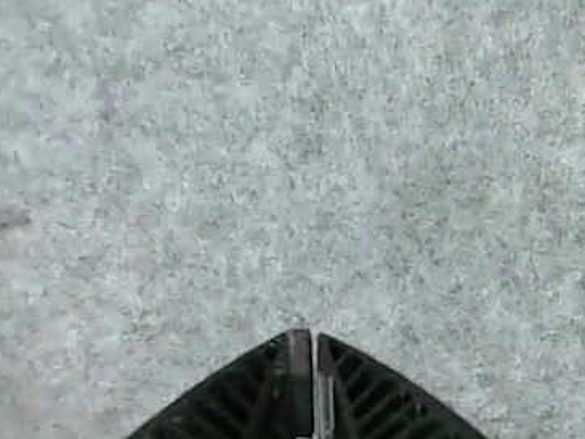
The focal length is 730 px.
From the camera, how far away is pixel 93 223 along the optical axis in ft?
0.649

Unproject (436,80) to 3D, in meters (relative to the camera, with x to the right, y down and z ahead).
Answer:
(0.039, -0.037, 0.195)

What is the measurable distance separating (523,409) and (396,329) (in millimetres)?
39

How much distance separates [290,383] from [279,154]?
88 millimetres

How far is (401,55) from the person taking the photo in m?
0.196

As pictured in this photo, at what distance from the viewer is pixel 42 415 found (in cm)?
19.4

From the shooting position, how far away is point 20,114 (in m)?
0.201

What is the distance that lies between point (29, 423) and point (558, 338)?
0.140 metres

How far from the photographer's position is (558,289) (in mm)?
189

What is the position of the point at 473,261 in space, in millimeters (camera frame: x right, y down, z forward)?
(48, 11, 191)

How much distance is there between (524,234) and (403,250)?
0.033 metres

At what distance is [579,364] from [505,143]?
0.062 metres

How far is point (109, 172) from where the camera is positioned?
0.199 m

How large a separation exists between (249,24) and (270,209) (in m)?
0.050

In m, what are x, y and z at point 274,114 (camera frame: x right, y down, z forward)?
(-0.005, -0.028, 0.197)

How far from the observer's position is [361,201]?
194 millimetres

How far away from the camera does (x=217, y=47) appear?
0.653 ft

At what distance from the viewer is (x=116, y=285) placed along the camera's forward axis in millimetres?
196
